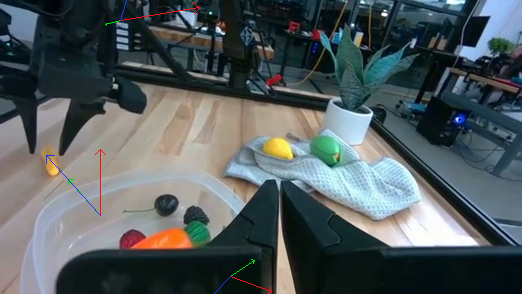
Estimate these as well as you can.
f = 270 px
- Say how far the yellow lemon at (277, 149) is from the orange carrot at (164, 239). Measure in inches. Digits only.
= 9.8
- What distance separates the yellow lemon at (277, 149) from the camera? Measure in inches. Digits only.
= 16.7
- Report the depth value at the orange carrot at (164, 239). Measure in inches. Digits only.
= 8.3
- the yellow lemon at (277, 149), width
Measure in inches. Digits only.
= 1.8
